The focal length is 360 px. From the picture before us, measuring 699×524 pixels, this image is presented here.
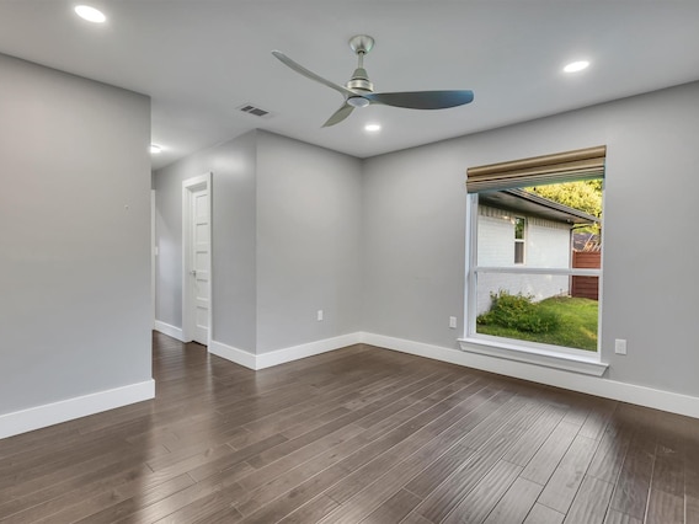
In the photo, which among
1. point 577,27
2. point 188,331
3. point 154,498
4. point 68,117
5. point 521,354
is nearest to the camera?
point 154,498

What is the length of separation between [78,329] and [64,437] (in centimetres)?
75

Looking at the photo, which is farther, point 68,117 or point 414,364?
point 414,364

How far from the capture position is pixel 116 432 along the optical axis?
2429mm

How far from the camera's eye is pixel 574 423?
2.69m

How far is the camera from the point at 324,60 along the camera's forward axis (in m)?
2.44

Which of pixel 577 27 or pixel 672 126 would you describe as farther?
pixel 672 126

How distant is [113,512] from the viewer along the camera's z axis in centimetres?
166

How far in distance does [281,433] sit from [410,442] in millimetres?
884

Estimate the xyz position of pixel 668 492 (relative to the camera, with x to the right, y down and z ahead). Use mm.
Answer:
(1687, 1221, 1939)

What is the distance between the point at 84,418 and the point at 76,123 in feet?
7.28

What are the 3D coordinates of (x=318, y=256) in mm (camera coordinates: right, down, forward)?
(-400, -70, 4463)

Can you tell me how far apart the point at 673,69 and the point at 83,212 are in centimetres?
447

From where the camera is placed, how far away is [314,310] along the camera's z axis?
442 centimetres

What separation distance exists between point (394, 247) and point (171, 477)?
11.4 ft

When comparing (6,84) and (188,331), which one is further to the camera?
(188,331)

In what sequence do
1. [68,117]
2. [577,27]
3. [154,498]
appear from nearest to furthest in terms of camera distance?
[154,498] → [577,27] → [68,117]

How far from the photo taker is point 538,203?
3.87 m

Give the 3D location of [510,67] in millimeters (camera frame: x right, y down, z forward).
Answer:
(1134, -1383, 2563)

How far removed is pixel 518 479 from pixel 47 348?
3.21 metres

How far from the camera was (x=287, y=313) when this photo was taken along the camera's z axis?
411 centimetres

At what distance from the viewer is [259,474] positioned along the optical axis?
1994mm

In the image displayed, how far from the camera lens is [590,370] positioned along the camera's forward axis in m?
3.24
